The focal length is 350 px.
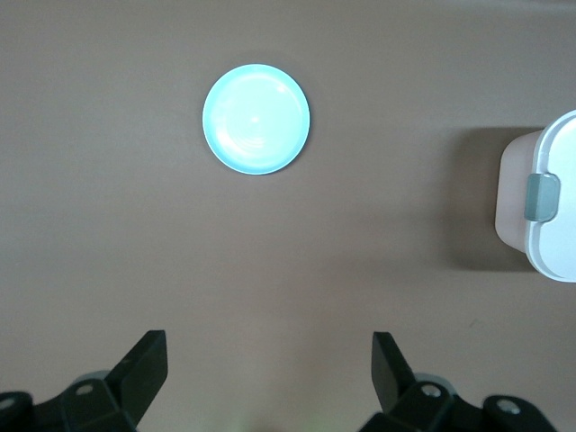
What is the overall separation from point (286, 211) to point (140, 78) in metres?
0.350

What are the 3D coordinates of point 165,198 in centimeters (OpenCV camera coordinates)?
(-23.2, -4.0, 64.4)

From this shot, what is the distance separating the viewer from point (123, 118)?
0.625 m

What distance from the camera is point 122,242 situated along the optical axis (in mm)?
659

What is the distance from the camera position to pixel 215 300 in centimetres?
66.8

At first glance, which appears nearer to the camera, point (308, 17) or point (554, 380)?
point (308, 17)

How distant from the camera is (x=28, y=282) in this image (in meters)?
0.677

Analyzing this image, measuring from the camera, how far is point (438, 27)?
1.919 feet

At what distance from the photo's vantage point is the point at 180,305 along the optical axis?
0.673m

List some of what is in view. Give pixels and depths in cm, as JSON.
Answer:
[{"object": "box", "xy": [544, 199], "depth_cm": 46.6}]

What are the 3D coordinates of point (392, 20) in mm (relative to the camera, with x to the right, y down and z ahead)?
(173, -338, 586)

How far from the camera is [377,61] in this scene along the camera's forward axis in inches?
23.46

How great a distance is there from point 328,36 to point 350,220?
0.320 metres

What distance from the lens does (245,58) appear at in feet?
1.979

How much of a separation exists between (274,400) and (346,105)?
581 millimetres

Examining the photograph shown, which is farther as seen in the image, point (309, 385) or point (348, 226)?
point (309, 385)

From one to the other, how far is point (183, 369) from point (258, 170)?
423 mm

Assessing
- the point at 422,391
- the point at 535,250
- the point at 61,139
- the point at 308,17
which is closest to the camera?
the point at 422,391
